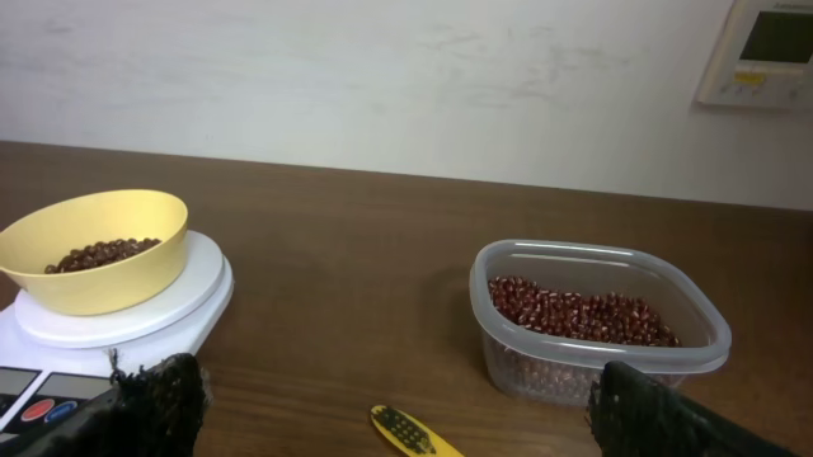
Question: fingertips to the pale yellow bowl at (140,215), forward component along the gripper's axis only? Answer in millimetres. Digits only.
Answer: 253

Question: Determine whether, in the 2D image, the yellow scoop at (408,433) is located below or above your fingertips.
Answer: below

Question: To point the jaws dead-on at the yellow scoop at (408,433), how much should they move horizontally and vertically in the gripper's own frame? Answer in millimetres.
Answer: 3 right; 149 down

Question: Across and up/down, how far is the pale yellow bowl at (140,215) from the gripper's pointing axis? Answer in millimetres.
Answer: 229 left; 66 down

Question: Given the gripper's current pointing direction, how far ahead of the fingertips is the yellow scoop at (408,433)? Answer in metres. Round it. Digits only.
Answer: 0.11

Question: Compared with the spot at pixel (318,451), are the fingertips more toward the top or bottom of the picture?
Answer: top

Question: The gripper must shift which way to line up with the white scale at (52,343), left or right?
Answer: left

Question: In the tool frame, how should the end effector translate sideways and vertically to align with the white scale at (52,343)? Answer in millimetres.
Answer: 236 left; 113 down

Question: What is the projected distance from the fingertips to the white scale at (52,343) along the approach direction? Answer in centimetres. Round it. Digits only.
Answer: 14

